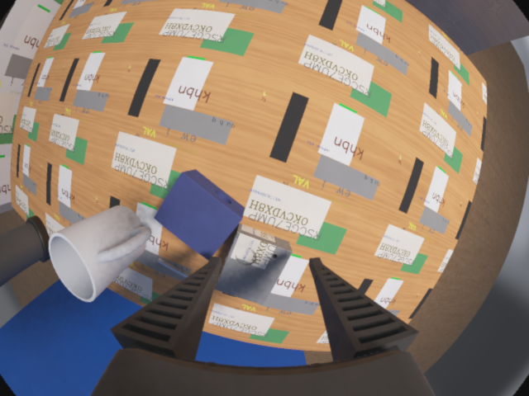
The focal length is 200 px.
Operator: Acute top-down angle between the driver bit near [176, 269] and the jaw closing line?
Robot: 28 deg
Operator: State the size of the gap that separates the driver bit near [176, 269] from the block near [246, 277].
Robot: 20 millimeters
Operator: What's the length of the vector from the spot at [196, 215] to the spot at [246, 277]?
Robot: 79 millimeters
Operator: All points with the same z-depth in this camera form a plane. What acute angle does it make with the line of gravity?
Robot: 78 deg
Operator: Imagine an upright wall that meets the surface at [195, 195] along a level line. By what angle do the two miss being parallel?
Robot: 90 deg
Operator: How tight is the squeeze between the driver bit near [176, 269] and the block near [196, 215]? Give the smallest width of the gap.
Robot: 52 millimeters
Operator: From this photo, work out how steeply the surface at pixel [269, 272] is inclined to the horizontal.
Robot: 0 deg
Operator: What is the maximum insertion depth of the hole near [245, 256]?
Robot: 4 millimeters
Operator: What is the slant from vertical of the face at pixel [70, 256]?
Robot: 0 deg
